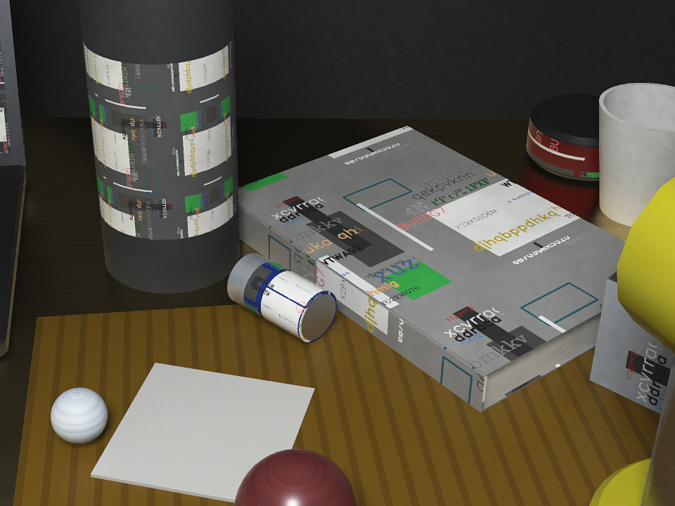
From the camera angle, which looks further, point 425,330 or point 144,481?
point 425,330

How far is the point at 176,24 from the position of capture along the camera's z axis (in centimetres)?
64.4

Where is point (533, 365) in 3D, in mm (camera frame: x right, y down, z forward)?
(111, 64, 665)

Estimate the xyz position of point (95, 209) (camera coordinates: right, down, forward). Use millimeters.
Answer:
(-169, -31, 823)

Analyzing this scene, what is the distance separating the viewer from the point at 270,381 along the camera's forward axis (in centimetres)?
66.2

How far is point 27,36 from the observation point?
42.07 inches

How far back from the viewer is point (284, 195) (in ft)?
2.60

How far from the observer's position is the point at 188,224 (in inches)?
28.09

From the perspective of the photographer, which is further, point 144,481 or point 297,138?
point 297,138

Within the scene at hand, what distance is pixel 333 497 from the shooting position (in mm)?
522

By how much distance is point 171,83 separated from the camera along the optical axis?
2.171ft

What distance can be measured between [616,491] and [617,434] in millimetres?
90

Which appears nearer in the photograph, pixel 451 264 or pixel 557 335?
pixel 557 335

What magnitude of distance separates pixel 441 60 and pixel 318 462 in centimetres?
63.4

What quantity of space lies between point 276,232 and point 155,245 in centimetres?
8.1

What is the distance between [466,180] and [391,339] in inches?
6.67

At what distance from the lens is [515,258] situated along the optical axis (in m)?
0.73
